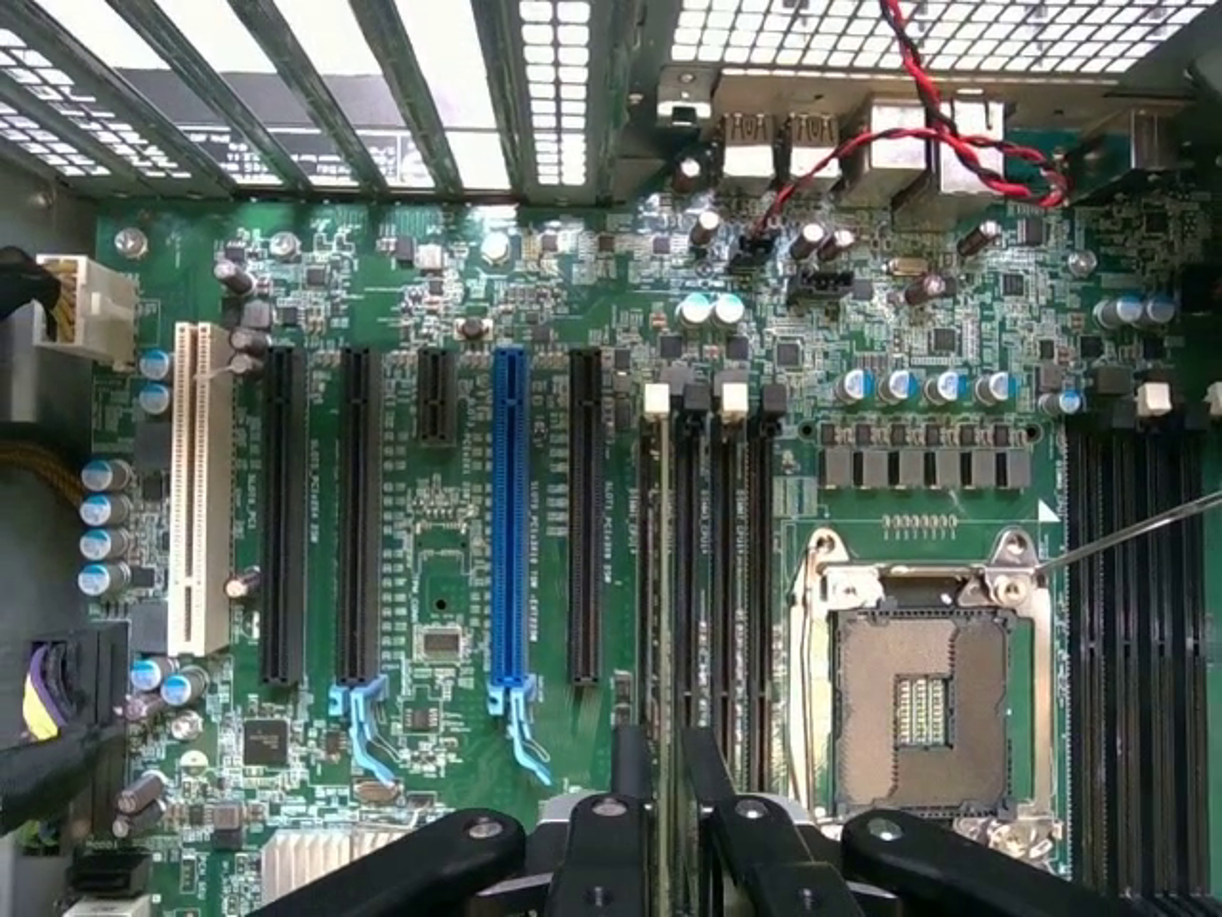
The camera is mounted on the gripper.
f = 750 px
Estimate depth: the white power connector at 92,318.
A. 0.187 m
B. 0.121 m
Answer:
A
